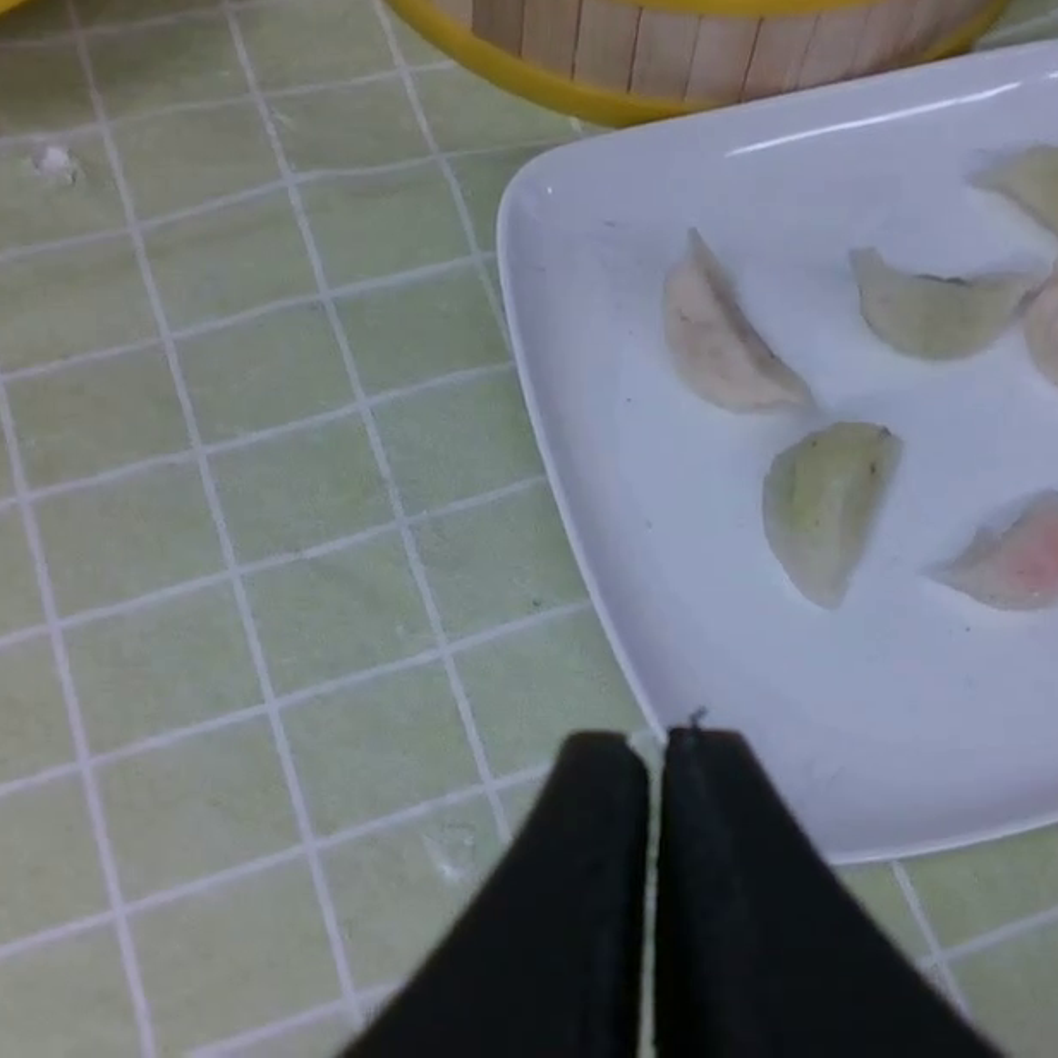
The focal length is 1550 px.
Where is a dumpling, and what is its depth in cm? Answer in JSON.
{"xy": [828, 476], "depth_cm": 42.4}
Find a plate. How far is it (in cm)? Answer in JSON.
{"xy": [950, 720], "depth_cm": 41.8}
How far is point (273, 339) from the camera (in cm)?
45.7
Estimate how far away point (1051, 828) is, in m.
0.407
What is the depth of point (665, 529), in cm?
43.8
